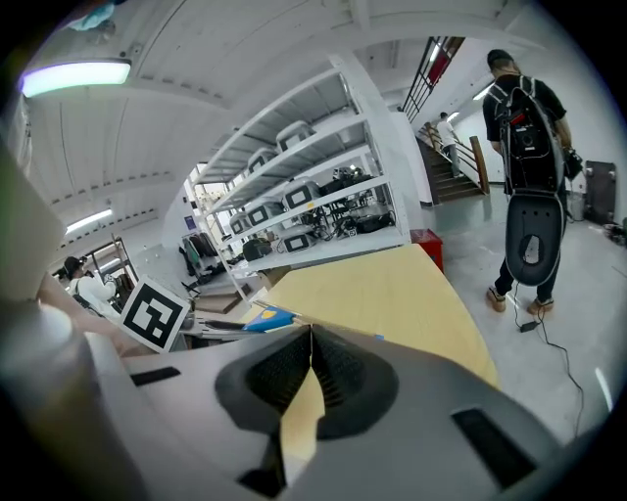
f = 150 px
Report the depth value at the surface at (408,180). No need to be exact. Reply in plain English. 108 centimetres, roughly.
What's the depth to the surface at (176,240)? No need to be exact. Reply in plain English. About 345 centimetres.
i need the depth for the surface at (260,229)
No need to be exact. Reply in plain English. Approximately 131 centimetres.
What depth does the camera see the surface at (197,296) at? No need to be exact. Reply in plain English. It's 349 centimetres away.
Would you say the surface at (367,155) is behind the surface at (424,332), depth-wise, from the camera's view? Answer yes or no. yes
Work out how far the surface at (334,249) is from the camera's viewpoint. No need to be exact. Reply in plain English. I'd say 119 centimetres.
